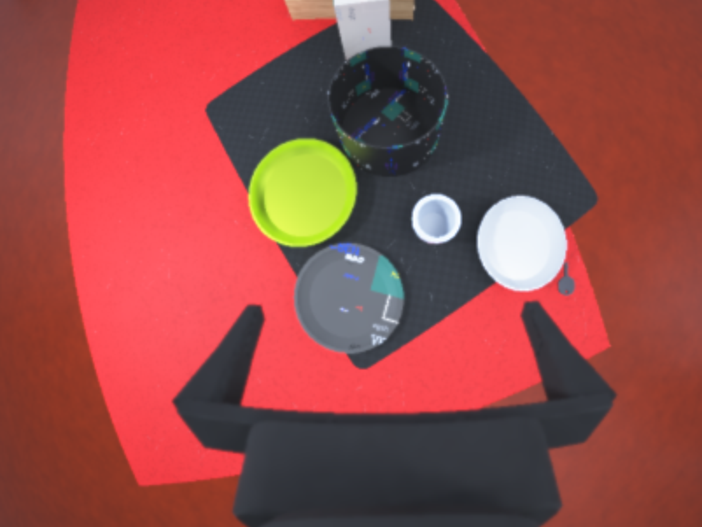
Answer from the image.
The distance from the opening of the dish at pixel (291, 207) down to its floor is 1.8 cm.
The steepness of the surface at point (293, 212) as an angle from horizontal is 0°.
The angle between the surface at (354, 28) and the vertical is 0°.
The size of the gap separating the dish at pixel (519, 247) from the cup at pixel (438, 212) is 2.9 cm.
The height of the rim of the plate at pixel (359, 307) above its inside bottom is 0.7 cm.
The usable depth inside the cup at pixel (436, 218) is 4.7 cm.
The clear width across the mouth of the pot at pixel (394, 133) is 12.7 cm.
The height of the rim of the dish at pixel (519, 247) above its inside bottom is 2.1 cm.
